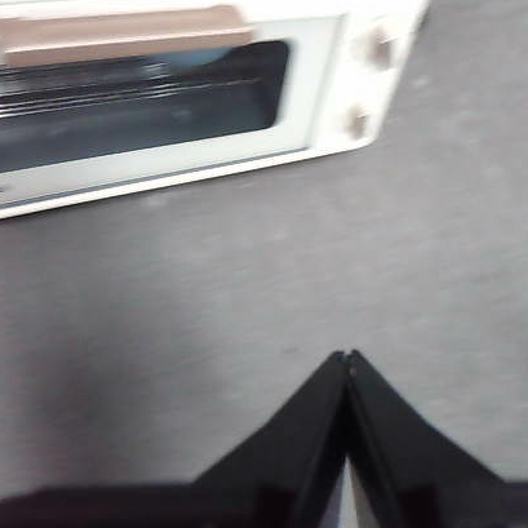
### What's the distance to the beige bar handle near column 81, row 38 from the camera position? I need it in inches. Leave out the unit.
12.2

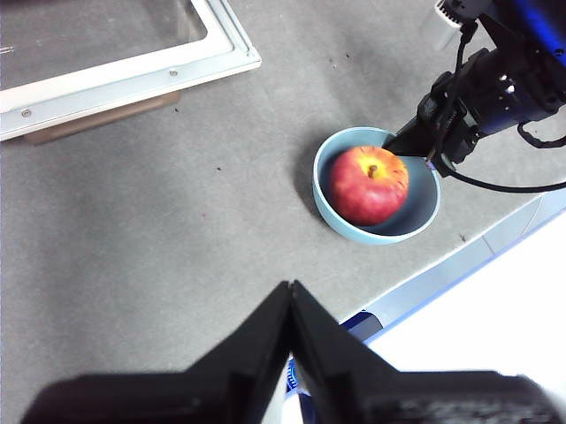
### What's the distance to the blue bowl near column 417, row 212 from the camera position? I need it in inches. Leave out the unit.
15.0

